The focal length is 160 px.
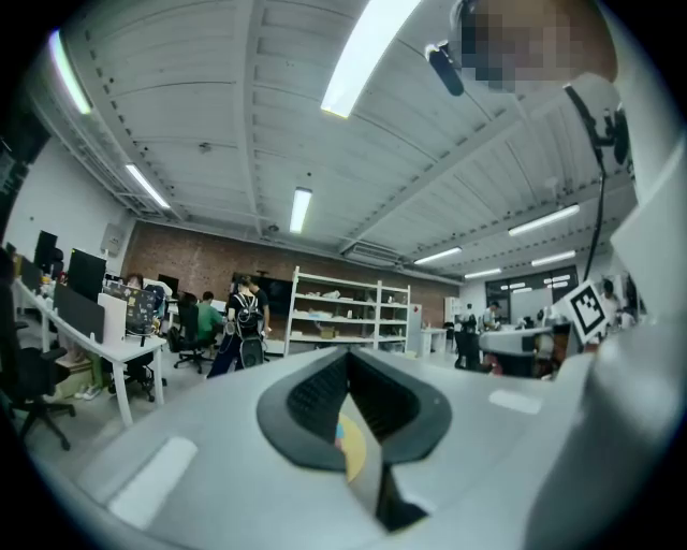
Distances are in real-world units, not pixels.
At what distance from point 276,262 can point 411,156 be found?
3.42 metres

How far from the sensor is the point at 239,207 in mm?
2756

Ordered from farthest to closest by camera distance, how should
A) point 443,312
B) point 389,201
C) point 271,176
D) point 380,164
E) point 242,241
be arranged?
point 443,312 > point 242,241 > point 389,201 > point 271,176 > point 380,164

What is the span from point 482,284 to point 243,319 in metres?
7.00

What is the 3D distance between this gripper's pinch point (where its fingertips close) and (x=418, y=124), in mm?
1851

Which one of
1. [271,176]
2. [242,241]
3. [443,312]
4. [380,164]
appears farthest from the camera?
[443,312]

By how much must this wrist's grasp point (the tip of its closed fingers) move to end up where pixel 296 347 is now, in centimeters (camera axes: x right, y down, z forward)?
(-109.3, 177.5, 321.4)

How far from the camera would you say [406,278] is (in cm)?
517.3

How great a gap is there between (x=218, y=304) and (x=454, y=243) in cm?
512.6

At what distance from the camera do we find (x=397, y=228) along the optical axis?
311.4 centimetres

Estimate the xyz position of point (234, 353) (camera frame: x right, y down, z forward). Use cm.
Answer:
(-142.4, 113.3, 169.4)

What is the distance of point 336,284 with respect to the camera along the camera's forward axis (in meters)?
3.87

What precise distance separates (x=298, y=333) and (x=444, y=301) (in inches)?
220.16

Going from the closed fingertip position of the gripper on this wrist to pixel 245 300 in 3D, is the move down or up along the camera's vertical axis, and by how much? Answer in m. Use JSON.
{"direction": "down", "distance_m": 0.383}

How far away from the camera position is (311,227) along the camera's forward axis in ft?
11.22

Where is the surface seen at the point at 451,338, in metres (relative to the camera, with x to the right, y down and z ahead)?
(3.763, 2.583, 4.846)

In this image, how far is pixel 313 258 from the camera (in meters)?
4.12

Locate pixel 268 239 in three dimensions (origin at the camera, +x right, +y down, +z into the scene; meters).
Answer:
(-1.821, -0.651, 3.626)

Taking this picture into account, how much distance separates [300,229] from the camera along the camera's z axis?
8.786ft

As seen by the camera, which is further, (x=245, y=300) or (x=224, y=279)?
(x=224, y=279)

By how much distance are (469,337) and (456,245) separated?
2.05m

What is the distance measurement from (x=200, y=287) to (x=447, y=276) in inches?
285.60

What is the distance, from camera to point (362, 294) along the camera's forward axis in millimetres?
4325

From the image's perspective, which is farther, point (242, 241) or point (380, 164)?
point (242, 241)

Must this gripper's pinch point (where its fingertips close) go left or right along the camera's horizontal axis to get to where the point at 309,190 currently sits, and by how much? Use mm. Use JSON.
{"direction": "left", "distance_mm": 419}

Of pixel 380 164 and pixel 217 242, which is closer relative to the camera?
pixel 380 164

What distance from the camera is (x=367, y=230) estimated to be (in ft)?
9.62
